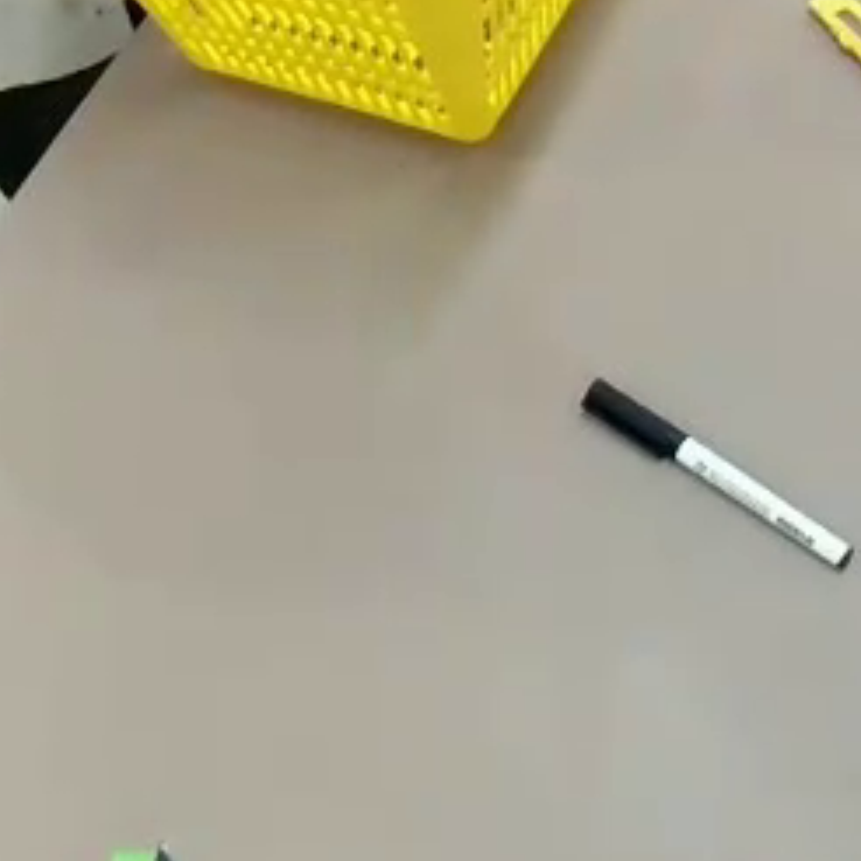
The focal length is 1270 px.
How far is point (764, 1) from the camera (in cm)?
64.7
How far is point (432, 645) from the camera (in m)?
0.54
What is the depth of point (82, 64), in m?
0.83
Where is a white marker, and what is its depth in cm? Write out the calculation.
Position in the image: (649, 428)
Opposite edges: (589, 393), (847, 554)
Span in pixels = sqrt((847 - 589)**2 + (554 - 393)**2) = 304 px
Actual span ~ 13.3 cm
Distance = focal length * actual span / span in pixels = 1270 * 13.3 / 304 = 55.6 cm
